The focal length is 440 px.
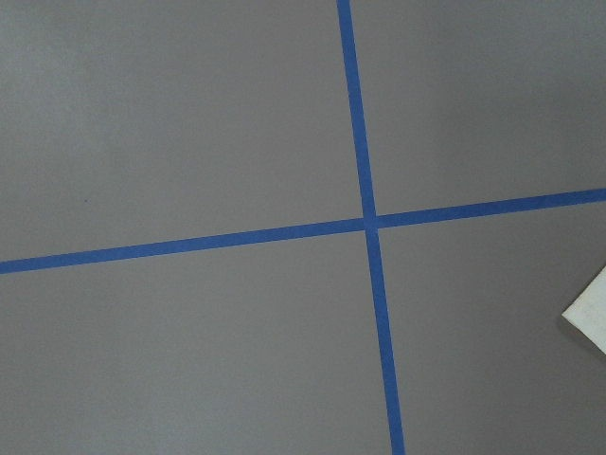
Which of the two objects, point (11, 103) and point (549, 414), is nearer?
point (549, 414)

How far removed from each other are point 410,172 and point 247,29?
16.9 centimetres

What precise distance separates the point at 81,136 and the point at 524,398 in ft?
1.316

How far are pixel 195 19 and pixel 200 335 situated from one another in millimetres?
249

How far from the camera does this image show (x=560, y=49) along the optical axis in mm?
330

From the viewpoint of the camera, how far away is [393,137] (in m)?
0.338

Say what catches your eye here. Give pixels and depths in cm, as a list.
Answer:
- blue tape [368,221]: 33.9 cm

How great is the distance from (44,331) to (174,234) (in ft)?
0.440

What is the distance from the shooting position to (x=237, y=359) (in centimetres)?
34.7

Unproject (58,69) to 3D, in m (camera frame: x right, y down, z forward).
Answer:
(-0.198, -0.130, 0.355)

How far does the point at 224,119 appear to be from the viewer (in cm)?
34.6

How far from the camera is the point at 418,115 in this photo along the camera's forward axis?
33.7 centimetres

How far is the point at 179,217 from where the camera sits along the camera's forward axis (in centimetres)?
34.9

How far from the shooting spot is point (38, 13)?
1.168 ft

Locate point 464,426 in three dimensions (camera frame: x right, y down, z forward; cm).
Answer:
(12.3, 14.9, 33.6)

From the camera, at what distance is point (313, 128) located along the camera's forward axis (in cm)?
34.2
